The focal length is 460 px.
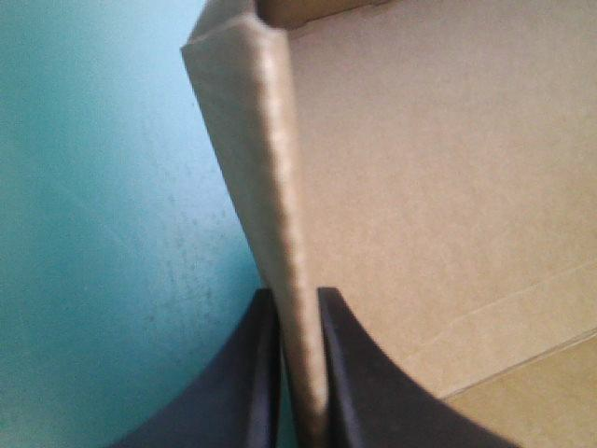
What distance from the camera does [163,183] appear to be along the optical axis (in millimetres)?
314

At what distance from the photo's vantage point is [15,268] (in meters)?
0.29

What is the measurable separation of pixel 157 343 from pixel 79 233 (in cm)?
8.6

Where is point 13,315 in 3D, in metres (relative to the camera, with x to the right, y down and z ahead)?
(-0.169, 0.069, 0.281)

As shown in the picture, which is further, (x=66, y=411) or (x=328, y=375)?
(x=66, y=411)

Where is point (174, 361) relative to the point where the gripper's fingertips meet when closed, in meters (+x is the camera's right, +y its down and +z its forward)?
(-0.077, 0.070, 0.174)

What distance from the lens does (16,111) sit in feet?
1.00

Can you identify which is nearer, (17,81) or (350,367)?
(350,367)

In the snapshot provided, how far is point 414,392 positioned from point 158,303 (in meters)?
0.26

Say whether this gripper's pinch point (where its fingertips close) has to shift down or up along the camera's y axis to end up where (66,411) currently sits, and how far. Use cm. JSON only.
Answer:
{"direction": "down", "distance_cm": 9.3}

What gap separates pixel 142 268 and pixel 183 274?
0.03m

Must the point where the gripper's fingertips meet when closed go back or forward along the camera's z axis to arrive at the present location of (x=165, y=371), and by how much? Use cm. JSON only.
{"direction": "forward", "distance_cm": 17.2}

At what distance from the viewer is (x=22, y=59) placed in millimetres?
315

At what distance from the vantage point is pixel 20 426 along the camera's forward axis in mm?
267

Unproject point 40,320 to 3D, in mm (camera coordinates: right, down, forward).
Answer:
(-154, 73, 283)

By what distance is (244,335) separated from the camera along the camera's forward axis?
0.299 ft

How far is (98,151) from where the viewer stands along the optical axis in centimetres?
31.0

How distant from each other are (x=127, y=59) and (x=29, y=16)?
2.82 inches

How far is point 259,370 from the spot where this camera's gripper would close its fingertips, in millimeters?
41

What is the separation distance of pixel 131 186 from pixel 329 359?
25.7 cm

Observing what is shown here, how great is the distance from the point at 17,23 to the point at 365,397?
13.99 inches

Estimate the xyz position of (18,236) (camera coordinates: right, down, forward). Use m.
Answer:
(-0.172, 0.022, 0.290)

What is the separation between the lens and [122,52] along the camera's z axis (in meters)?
0.33

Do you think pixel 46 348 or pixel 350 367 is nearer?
pixel 350 367

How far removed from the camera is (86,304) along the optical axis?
291 mm
